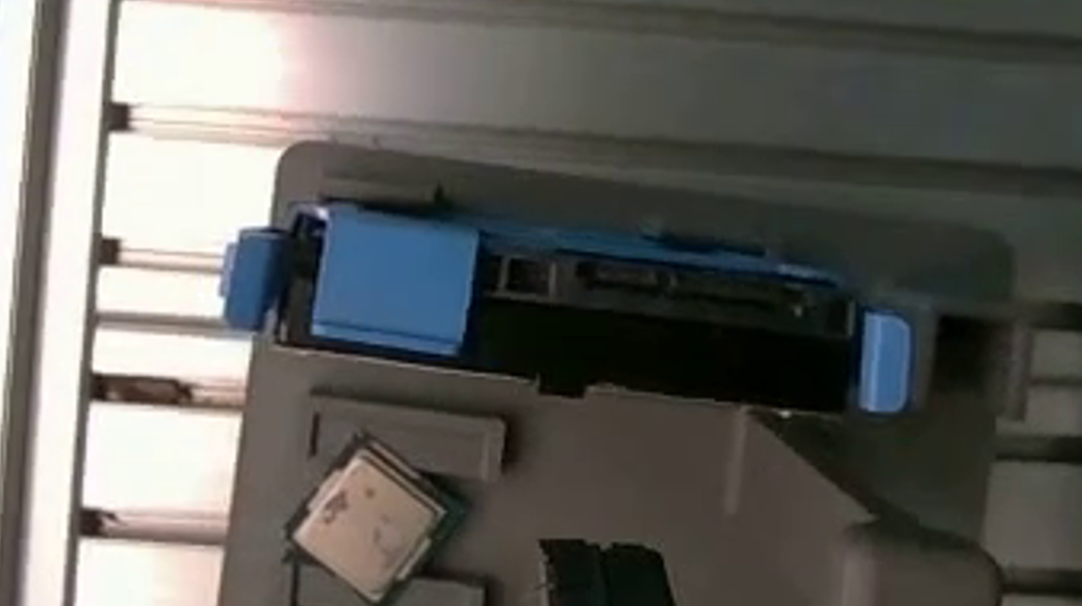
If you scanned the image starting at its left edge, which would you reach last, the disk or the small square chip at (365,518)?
The disk
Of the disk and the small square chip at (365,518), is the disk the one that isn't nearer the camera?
No
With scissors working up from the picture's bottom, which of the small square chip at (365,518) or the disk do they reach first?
The small square chip
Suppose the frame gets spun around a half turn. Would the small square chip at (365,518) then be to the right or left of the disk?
Right
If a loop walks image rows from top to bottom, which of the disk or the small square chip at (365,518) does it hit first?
The disk
